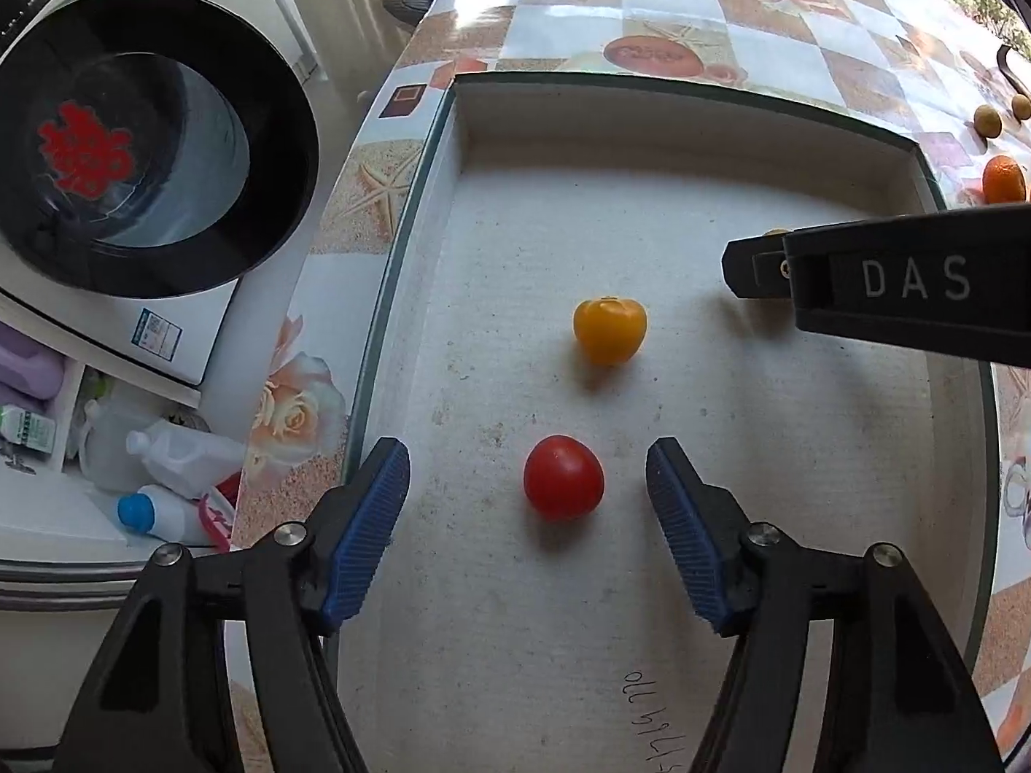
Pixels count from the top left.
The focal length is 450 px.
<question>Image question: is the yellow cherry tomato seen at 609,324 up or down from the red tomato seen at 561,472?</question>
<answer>up</answer>
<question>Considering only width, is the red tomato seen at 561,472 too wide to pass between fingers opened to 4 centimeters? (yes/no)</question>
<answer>no</answer>
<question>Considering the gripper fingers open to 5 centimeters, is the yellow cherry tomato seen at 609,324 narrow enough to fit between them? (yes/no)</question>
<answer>yes</answer>
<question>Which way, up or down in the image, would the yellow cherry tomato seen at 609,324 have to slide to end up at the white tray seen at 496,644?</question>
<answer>down</answer>
